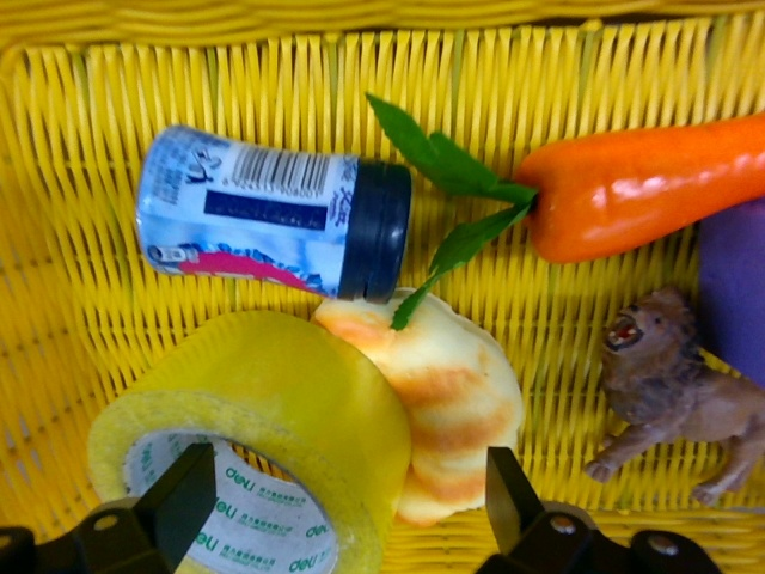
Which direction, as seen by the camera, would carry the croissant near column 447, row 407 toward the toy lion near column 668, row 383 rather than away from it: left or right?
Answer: Right.
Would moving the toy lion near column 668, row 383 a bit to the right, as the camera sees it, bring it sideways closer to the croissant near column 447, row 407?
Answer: No.
